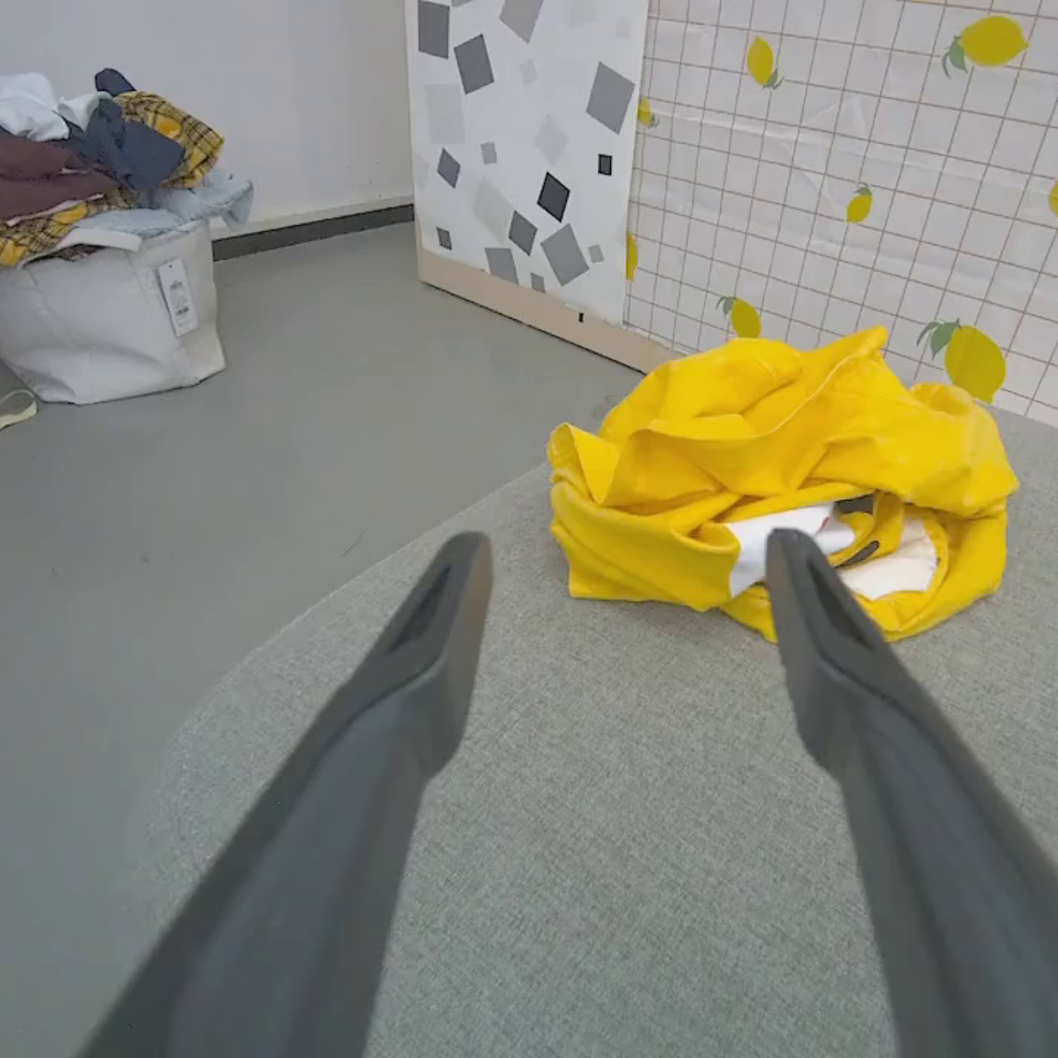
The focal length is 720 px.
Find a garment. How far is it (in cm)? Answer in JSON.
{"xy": [786, 476], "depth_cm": 29.1}
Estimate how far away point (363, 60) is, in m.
1.666
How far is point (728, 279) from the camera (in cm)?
111.7
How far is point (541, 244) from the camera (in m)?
1.318
